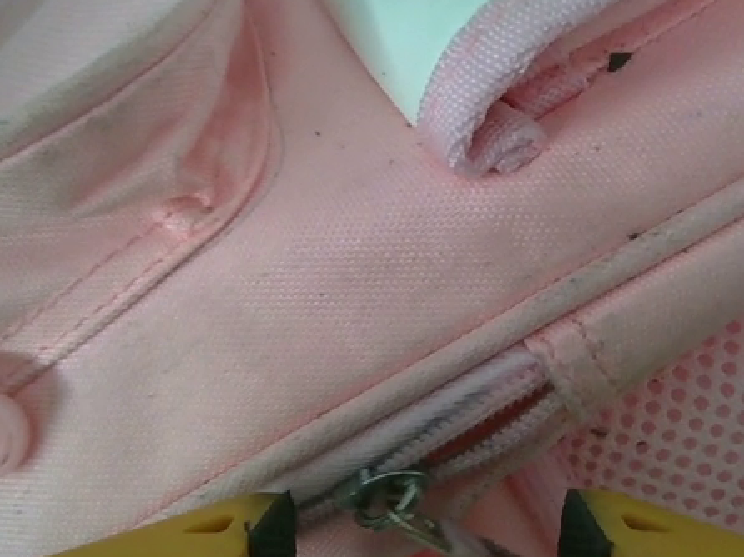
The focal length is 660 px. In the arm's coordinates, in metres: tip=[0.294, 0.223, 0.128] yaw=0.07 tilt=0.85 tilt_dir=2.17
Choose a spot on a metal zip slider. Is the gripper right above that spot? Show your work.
Metal zip slider: at (384, 501)
Going straight down, the gripper lands at: (427, 521)
Error right in the picture: about -0.002 m
Error up in the picture: about 0.003 m
Picture right, in the arm's axes = (cos(yaw), sin(yaw)) = (cos(0.07), sin(0.07)) = (0.998, 0.070)
Picture up, in the arm's axes = (-sin(yaw), cos(yaw)) = (-0.070, 0.998)
Move = error right * picture right + error up * picture up = -0.002 * (0.998, 0.070) + 0.003 * (-0.070, 0.998) = (-0.002, 0.003) m
Target = tip + move = (0.294, 0.223) + (-0.002, 0.003) = (0.292, 0.226) m
Distance to move = sqrt((-0.002)^2 + 0.003^2) = 0.004 m
Lined up (within 0.02 m)? 0.004 < 0.02, so yes
